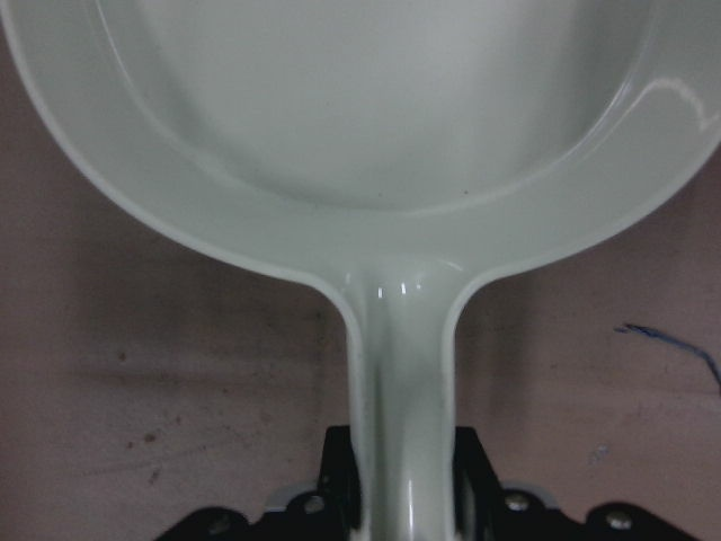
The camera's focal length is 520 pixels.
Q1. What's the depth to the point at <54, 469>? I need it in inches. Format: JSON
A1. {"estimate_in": 10}

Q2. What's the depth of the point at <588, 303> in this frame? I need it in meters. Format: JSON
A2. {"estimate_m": 0.24}

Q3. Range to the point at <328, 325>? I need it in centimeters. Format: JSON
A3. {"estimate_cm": 23}

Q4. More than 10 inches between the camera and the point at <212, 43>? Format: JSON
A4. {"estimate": false}

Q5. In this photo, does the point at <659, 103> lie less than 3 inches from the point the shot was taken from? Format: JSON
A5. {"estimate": false}

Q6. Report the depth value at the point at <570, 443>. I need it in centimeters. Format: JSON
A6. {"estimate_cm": 25}

